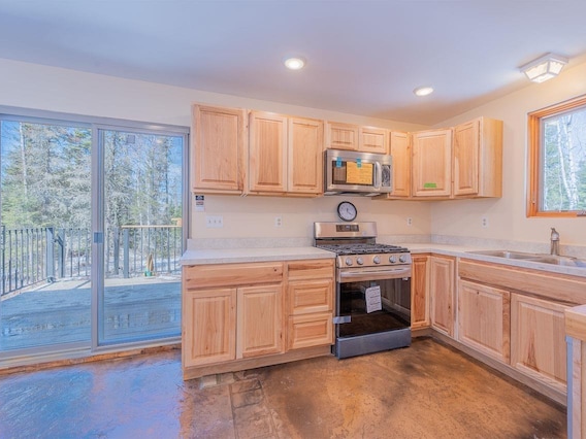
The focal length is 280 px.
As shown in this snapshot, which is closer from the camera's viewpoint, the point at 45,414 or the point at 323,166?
the point at 45,414

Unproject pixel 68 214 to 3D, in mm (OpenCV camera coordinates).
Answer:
(-1962, -41, 2556)

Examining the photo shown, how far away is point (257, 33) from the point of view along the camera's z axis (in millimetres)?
1876

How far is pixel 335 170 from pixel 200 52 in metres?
1.46

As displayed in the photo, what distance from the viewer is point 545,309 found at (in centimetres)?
181

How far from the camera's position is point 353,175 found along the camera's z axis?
275 cm

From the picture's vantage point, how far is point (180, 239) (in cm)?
281

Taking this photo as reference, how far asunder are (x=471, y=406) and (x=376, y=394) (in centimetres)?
61

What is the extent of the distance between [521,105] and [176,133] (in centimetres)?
327

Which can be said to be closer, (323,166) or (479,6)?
(479,6)

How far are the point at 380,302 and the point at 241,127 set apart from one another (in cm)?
202

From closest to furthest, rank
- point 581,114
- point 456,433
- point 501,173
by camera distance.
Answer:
point 456,433 < point 581,114 < point 501,173

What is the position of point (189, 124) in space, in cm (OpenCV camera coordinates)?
(-98, -91, 273)

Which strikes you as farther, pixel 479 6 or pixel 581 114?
pixel 581 114

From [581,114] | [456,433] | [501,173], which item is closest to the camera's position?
[456,433]

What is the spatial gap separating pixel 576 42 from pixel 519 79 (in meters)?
0.52

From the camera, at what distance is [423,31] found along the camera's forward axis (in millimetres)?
1785

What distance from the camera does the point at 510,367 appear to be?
81.1 inches

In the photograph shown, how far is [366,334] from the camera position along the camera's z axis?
2.49 meters

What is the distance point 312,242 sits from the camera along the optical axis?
306 centimetres

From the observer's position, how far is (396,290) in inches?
102

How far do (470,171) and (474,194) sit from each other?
23 cm

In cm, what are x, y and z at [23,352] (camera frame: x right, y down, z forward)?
(-219, 109, 239)
